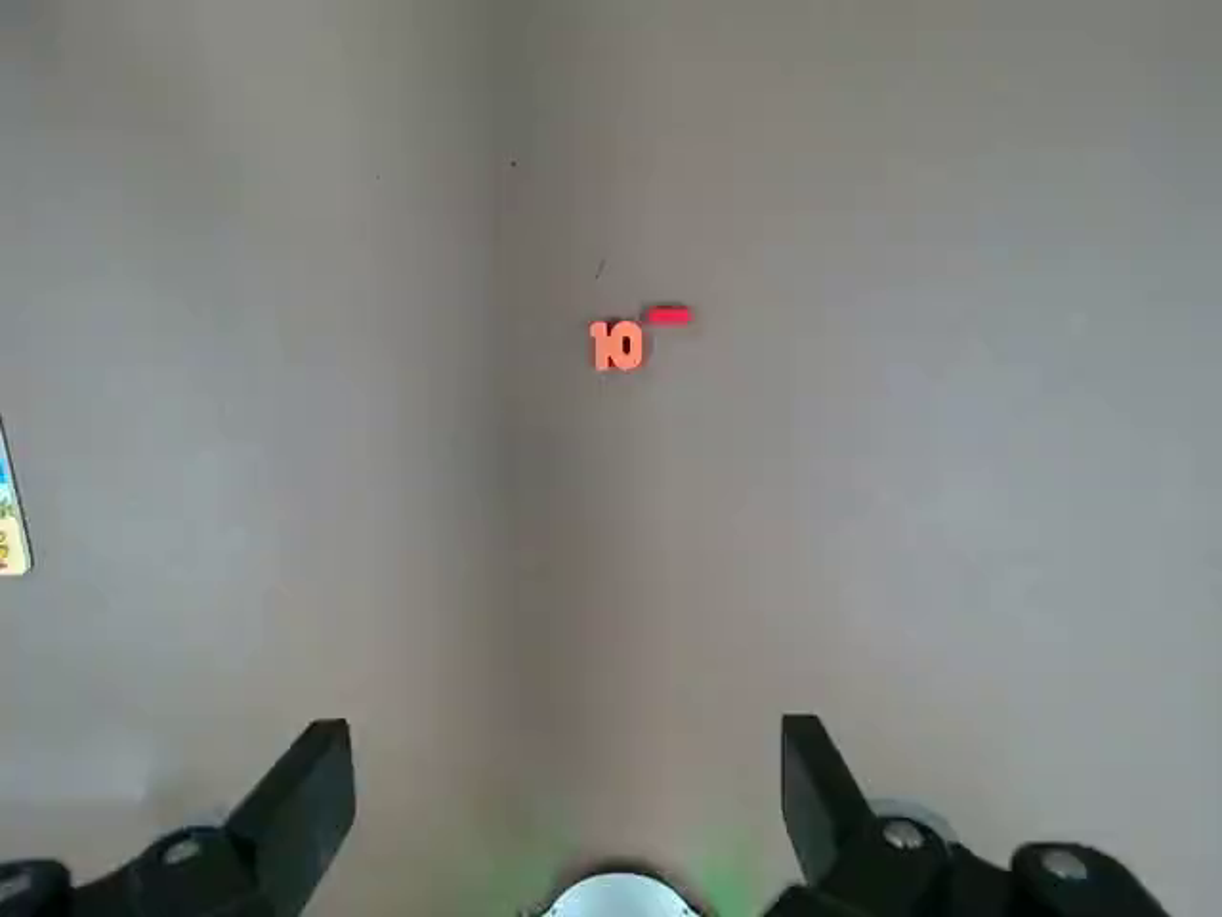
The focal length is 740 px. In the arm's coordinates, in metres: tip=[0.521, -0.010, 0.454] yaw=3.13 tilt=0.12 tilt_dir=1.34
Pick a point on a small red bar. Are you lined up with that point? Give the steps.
Small red bar: at (659, 314)
Spot straight below the gripper: (618, 403)
Offset right in the picture ≈ 0.032 m
Offset up in the picture ≈ 0.069 m
Picture right, in the arm's axes = (cos(yaw), sin(yaw)) = (cos(3.13), sin(3.13)) = (-1.000, 0.012)
Picture up, in the arm's axes = (-sin(yaw), cos(yaw)) = (-0.012, -1.000)
Move = offset right × picture right + offset up × picture up = 0.032 × (-1.000, 0.012) + 0.069 × (-0.012, -1.000) = (-0.033, -0.069) m
Target = tip + move = (0.521, -0.010) + (-0.033, -0.069) = (0.488, -0.079) m
Length of the move = √((-0.033)² + (-0.069)²) = 0.076 m
Lined up (within 0.02 m)? 0.076 ≥ 0.02, so no
